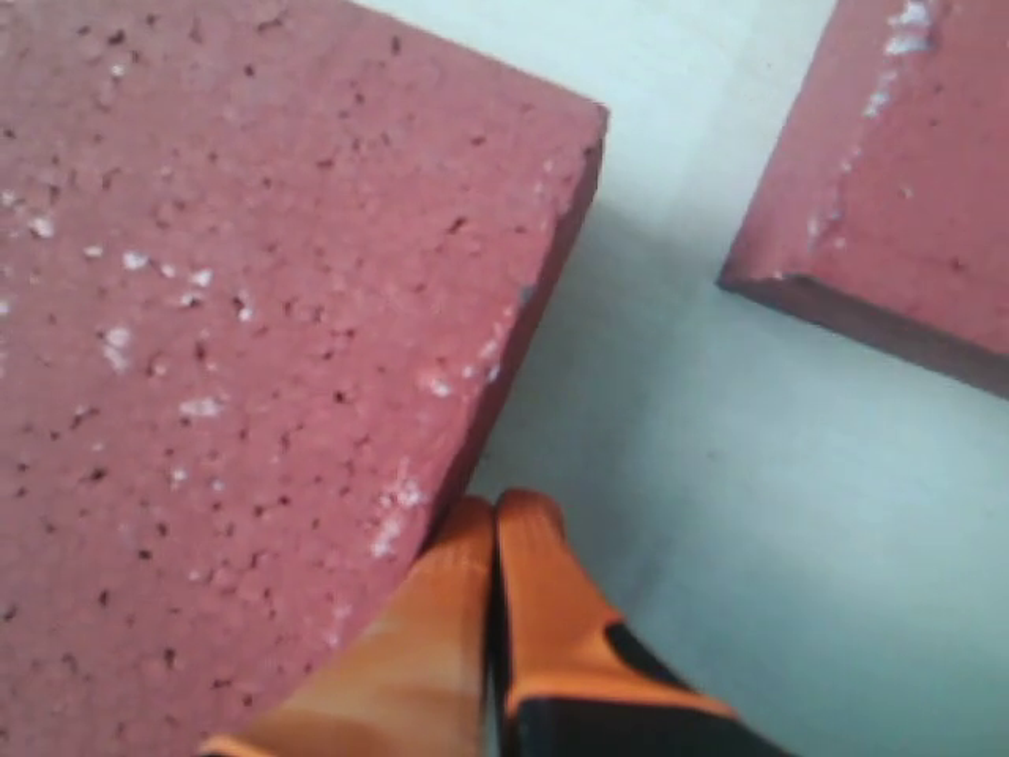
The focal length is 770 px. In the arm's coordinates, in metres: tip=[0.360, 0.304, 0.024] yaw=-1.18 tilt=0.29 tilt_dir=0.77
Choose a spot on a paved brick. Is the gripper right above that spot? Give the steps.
Paved brick: pixel (899, 190)
Going straight down, the gripper lands at: (516, 485)
Offset right in the image ≈ 0.054 m
Offset up in the image ≈ 0.055 m
Image right, in the arm's axes = (cos(yaw), sin(yaw)) = (cos(-1.18), sin(-1.18)) = (0.381, -0.925)
Image up, in the arm's axes = (-sin(yaw), cos(yaw)) = (0.925, 0.381)
Move = offset right * image right + offset up * image up = 0.054 * (0.381, -0.925) + 0.055 * (0.925, 0.381) = (0.071, -0.029) m
New position = tip + move = (0.360, 0.304) + (0.071, -0.029) = (0.431, 0.275) m
Length of the move = sqrt(0.071^2 + (-0.029)^2) = 0.077 m
Lined up (within 0.02 m)? 0.077 >= 0.02, so no
